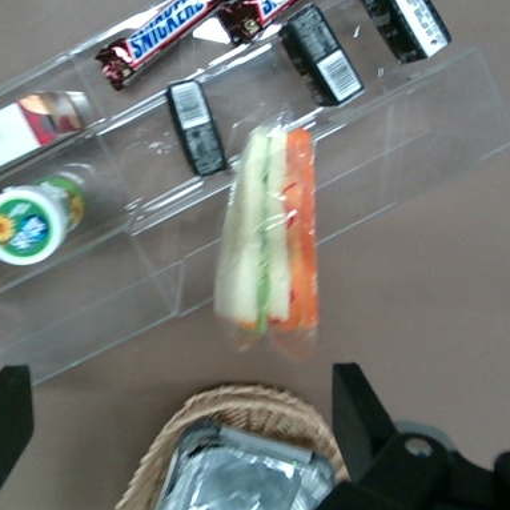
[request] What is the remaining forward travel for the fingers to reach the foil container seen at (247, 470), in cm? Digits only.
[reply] 31.3
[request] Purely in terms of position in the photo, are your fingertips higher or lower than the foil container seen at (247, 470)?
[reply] higher
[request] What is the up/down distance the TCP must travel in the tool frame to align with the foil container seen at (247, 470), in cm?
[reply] down: 26.1
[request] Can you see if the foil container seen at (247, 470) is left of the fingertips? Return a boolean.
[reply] false
